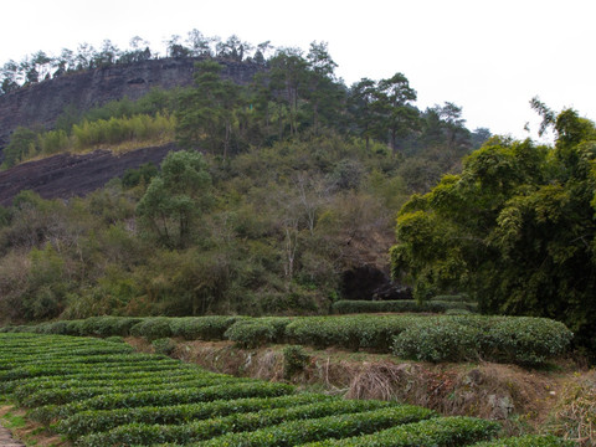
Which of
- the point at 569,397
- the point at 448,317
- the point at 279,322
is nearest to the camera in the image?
the point at 569,397

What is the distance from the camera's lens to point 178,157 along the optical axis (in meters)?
29.6

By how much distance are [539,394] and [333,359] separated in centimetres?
450

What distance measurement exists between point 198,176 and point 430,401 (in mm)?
24269

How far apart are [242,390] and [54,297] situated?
2502 centimetres

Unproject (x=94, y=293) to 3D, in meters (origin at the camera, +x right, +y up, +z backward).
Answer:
(-12.30, -4.25, -26.28)

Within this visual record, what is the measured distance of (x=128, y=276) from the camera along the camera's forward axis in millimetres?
27332

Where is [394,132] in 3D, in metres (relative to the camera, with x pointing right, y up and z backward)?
(10.83, 10.27, -49.17)

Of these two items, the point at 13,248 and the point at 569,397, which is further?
the point at 13,248

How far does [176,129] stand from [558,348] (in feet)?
150

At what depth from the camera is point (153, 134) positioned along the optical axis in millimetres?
58930

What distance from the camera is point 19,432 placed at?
739 centimetres

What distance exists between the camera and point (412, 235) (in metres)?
13.8

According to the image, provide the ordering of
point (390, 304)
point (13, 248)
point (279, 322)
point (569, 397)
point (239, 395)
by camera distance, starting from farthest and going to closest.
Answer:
1. point (13, 248)
2. point (390, 304)
3. point (279, 322)
4. point (239, 395)
5. point (569, 397)

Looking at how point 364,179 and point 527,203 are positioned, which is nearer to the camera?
point 527,203

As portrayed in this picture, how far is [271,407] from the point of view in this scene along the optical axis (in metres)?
7.56

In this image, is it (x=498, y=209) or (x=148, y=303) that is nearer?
(x=498, y=209)

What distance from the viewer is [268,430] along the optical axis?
599 centimetres

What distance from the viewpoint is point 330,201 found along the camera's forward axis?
98.5 feet

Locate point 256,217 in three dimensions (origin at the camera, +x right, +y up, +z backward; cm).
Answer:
(-279, 38, -2922)

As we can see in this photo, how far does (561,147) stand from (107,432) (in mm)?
13706

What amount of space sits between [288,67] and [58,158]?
33433 millimetres

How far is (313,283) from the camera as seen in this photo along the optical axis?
2556cm
